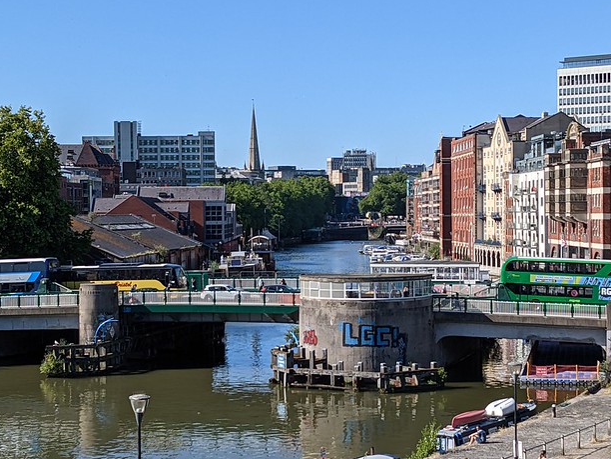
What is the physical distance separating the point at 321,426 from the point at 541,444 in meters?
15.4

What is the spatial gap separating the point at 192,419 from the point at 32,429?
8.10 meters

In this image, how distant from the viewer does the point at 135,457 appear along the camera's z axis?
51.6m

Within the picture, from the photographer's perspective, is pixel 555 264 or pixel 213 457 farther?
pixel 555 264

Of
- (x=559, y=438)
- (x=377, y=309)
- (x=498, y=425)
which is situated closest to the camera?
(x=559, y=438)

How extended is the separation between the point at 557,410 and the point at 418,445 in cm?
754

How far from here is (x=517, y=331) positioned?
226 ft

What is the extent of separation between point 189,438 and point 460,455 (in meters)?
16.2

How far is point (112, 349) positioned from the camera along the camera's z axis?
7563 cm

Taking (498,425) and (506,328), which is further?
(506,328)

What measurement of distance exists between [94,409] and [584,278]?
105 feet

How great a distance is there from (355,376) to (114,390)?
14618mm

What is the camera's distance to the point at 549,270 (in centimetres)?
7564

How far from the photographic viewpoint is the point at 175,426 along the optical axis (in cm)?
5843

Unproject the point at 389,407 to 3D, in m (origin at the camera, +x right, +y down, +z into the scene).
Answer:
(4.48, 9.45, 61.78)

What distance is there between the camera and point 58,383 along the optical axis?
71.6 meters

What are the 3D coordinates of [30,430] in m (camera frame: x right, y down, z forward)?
(-13.83, 10.09, 58.10)

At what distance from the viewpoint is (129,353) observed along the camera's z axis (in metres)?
79.1

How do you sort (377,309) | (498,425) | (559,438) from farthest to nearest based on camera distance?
(377,309), (498,425), (559,438)

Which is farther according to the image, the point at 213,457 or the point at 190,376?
the point at 190,376

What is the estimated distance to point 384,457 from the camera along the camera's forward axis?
149ft

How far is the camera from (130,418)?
60599 millimetres

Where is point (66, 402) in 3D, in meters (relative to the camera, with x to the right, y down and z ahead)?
(-13.56, 9.79, 65.54)
